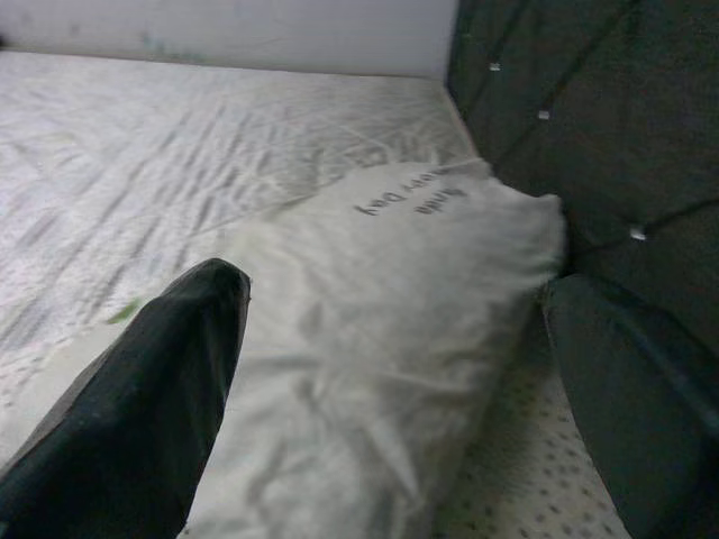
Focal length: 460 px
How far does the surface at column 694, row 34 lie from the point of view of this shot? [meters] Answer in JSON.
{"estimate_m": 0.389}

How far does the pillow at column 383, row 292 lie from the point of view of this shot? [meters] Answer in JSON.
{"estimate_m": 0.385}

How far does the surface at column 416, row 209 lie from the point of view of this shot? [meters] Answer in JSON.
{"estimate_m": 0.482}

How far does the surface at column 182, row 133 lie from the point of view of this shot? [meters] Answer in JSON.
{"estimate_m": 0.958}

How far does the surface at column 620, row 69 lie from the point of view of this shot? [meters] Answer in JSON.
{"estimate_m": 0.483}

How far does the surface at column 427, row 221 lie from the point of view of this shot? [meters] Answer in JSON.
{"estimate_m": 0.467}

